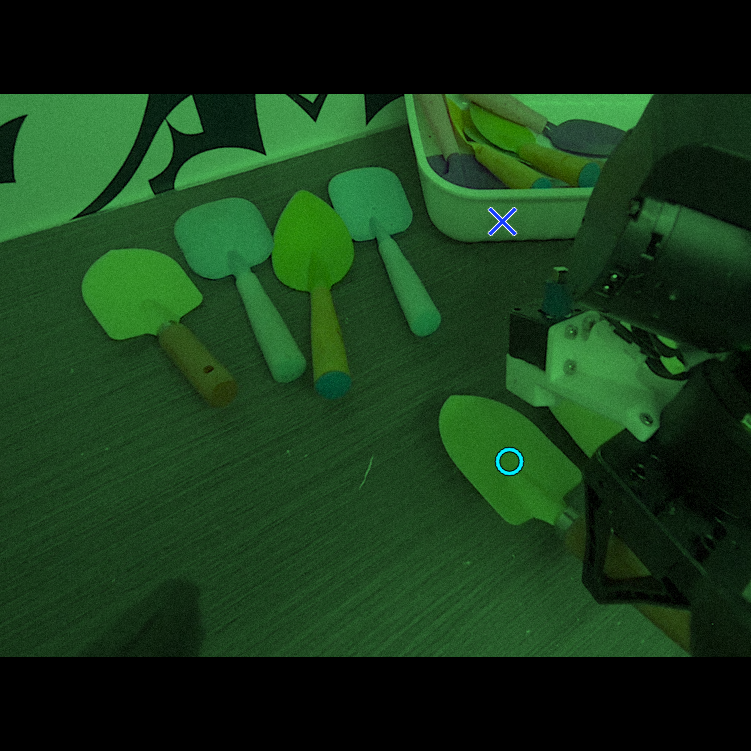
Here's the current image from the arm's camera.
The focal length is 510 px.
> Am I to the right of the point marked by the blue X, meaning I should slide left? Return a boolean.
False
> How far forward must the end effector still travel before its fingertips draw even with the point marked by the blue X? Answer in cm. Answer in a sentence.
The forward distance from the fingertips along the tool axis to the point marked by the blue X is 37.4cm.
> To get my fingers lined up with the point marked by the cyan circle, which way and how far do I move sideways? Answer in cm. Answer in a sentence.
The left-right offset of the point marked by the cyan circle with respect to the end effector is 5.0cm to the right.
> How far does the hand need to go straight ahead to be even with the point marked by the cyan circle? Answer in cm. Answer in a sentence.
In the pointing direction, the distance still to close between the jaws and the point marked by the cyan circle is 19.6cm.
